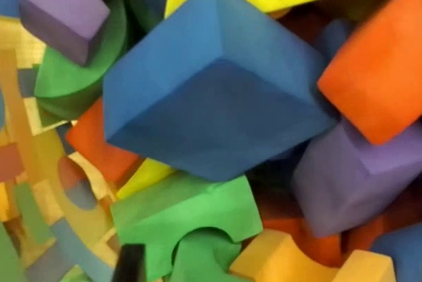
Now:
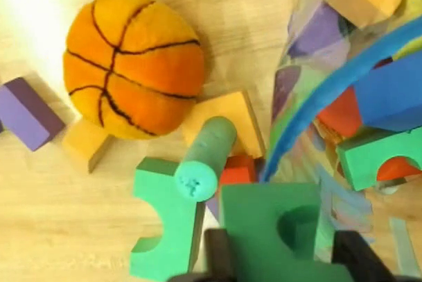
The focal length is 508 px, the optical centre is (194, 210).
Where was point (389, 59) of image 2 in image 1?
[157, 26]
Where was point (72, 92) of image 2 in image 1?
out of view
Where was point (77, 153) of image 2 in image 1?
out of view
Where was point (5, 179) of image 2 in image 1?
out of view
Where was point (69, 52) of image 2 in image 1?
out of view
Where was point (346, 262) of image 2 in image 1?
on the gripper
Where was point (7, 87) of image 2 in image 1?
out of view
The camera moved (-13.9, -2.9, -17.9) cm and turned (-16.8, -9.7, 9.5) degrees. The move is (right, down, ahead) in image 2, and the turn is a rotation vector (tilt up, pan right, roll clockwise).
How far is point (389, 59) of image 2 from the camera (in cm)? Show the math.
Match in image 1: (157, 26)
Lens distortion: small
Without the rotation = (157, 26) rotated by (16.8, 9.7, -9.5) degrees = (196, -164)
Shift in y = -164 - 59 = -223 px
Pixels from centre = -164 - 210 = -374 px
Depth = (focal length · move down - pixels from centre · move ahead) / shift = (508 · (-2.9) - (-374) · (-17.9)) / (-223) = (-1473.2 - 6694.6) / (-223) = -8167.8 / (-223) = 36.6 cm
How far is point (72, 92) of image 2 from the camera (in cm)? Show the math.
Match in image 1: out of view, so can't triangulate
Estimated depth ≈ 48.0 cm
